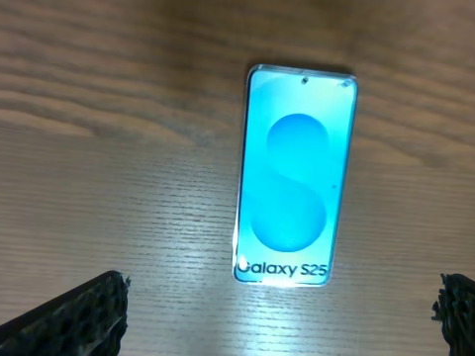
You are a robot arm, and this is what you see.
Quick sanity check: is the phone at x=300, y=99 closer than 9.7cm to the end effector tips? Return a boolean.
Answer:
False
